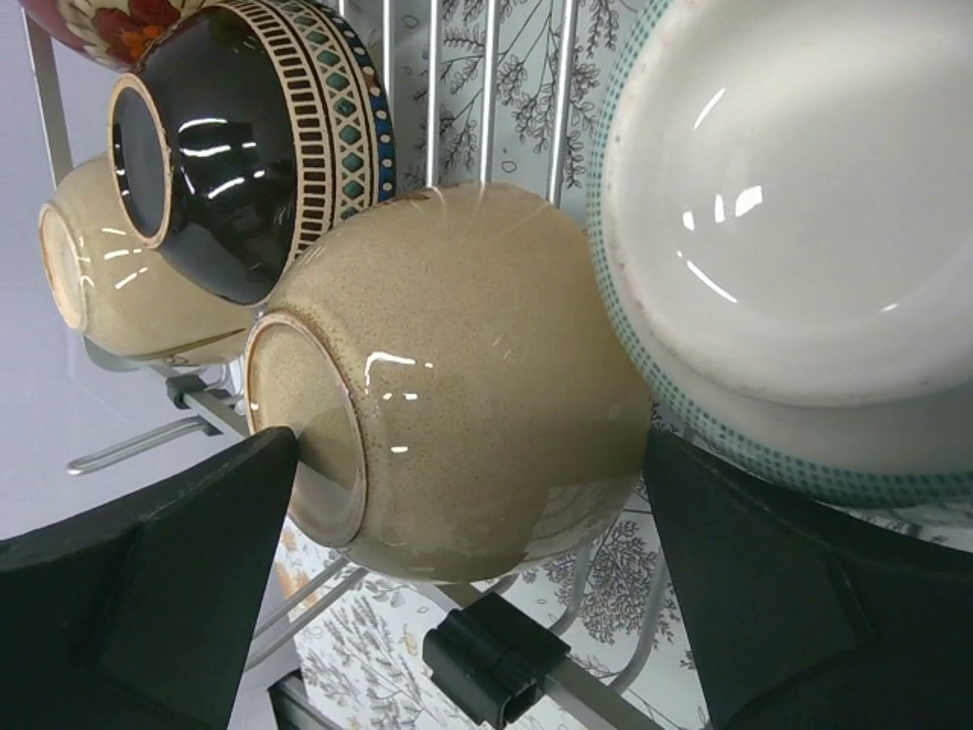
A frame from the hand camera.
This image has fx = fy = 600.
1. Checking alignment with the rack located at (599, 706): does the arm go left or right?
Right
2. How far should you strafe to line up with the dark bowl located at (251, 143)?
63 millimeters left
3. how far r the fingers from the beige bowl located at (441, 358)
36 millimeters
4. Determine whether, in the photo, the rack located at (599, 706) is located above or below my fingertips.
Below
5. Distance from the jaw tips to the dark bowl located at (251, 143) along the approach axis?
77 millimeters
